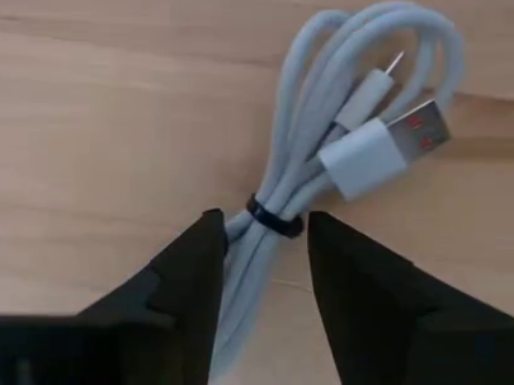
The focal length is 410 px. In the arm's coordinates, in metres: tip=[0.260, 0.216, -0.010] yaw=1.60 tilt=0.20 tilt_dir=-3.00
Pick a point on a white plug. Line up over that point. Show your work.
White plug: at (382, 146)
Spot straight below the gripper: (270, 227)
Gap right in the image ≈ 0.024 m
Gap up in the image ≈ 0.023 m
Image right, in the arm's axes = (cos(yaw), sin(yaw)) = (cos(1.60), sin(1.60)) = (-0.029, 1.000)
Image up, in the arm's axes = (-sin(yaw), cos(yaw)) = (-1.000, -0.029)
Move = gap right * image right + gap up * image up = 0.024 * (-0.029, 1.000) + 0.023 * (-1.000, -0.029) = (-0.024, 0.023) m
Goal = tip + move = (0.260, 0.216) + (-0.024, 0.023) = (0.236, 0.239) m
Length of the move = sqrt((-0.024)^2 + 0.023^2) = 0.033 m
Lined up to begin with (within 0.02 m)? 0.033 >= 0.02, so no
